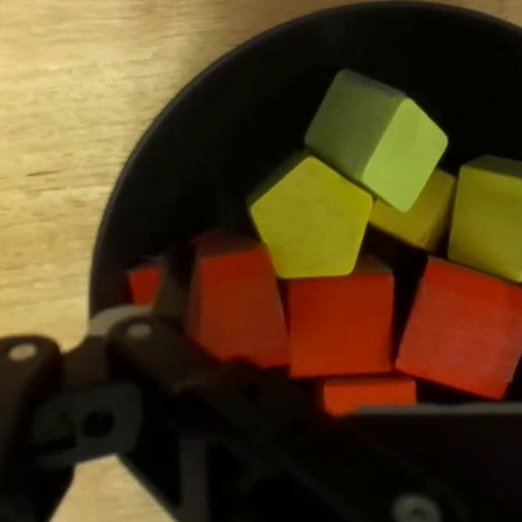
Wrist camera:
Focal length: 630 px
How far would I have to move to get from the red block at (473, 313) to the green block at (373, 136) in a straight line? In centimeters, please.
About 7.2 centimeters.
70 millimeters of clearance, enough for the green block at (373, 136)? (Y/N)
Y
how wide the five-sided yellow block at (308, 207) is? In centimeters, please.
It measures about 3.9 centimeters.
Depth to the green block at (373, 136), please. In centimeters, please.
Maybe 18.9 centimeters.
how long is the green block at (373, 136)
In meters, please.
Best guess, 0.042 meters.
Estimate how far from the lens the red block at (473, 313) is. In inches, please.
8.4 inches or so.
